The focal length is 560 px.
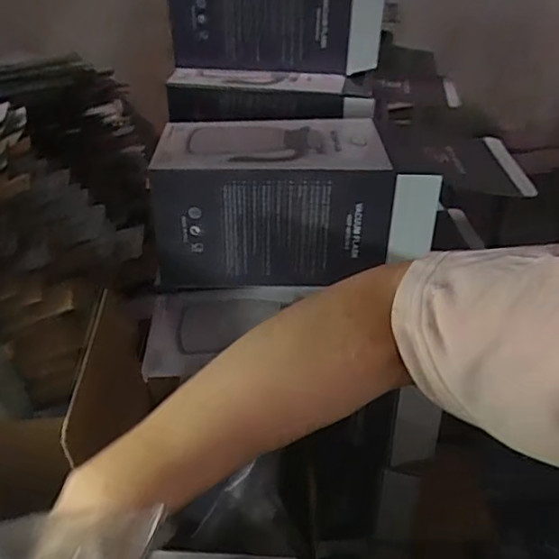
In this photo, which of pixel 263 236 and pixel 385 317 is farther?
pixel 263 236

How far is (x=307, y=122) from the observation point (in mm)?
694

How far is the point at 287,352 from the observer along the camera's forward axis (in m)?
0.314

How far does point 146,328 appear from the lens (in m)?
0.688

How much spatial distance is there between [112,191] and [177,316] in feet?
1.125

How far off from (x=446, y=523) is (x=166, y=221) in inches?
20.47

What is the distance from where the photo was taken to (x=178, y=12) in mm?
865

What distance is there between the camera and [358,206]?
613 millimetres

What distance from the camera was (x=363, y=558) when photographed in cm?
71.8

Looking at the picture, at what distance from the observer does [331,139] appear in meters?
0.659

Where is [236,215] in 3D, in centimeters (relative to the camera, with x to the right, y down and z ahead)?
(-4.7, -7.1, 62.1)

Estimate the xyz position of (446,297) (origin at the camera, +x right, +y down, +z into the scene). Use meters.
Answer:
(0.091, 0.010, 0.306)

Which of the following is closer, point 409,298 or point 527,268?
point 527,268

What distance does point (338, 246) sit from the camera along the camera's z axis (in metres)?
0.643

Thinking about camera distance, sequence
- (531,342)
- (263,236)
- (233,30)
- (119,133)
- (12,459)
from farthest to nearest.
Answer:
(119,133), (233,30), (263,236), (12,459), (531,342)

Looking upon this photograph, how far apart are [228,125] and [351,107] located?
228 mm

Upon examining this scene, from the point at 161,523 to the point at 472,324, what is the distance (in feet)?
0.599

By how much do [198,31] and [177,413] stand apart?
0.752 metres

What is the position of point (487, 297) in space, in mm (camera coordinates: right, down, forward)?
(107, 9, 290)

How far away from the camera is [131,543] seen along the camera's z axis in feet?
0.852

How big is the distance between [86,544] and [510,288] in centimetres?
23.8

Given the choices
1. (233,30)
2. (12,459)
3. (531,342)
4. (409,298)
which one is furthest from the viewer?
(233,30)

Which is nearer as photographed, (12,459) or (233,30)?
(12,459)
